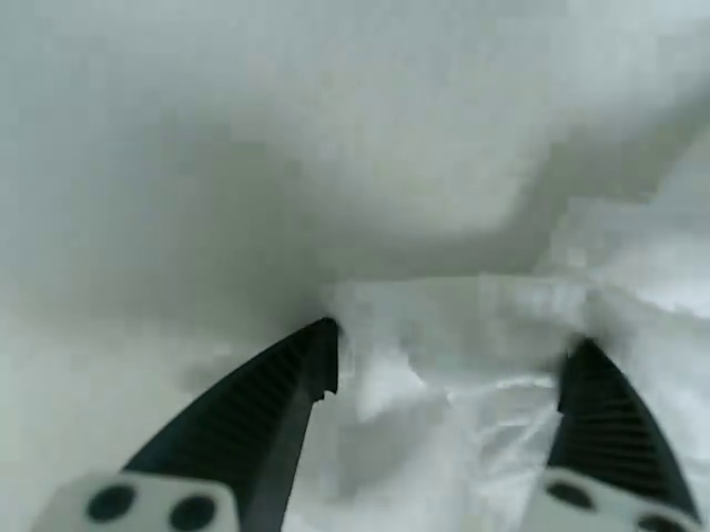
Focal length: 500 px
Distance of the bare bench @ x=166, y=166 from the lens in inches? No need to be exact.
4 inches.
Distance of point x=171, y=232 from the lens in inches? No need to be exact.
4 inches.
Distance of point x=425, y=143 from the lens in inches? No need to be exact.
4 inches.
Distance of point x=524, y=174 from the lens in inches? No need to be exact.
4 inches.
